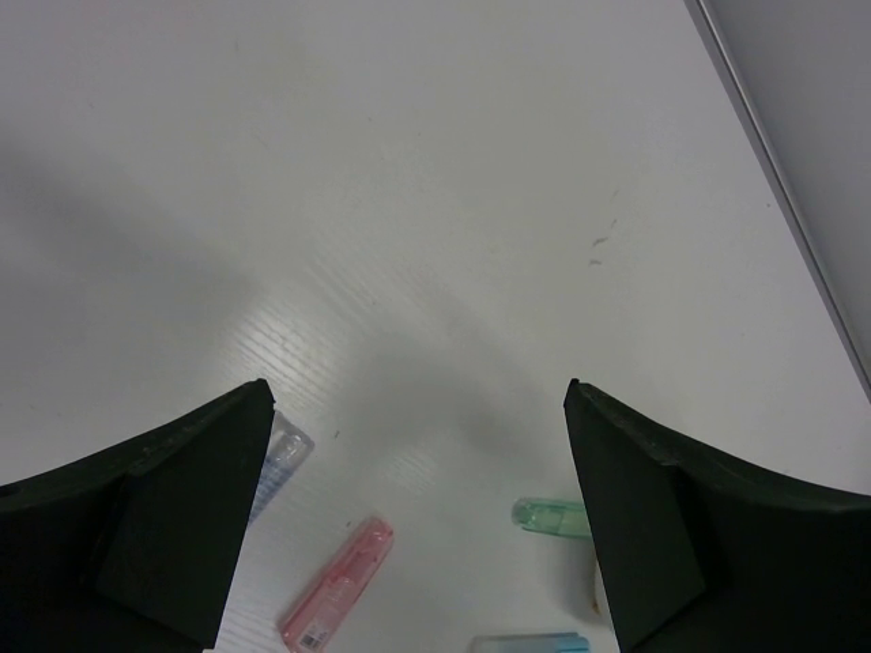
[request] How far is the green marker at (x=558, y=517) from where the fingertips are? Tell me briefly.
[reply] Distance from the fingertips to the green marker at (x=558, y=517): 30cm.
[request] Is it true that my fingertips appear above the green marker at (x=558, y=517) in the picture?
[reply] Yes.
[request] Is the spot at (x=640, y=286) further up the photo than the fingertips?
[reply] Yes.
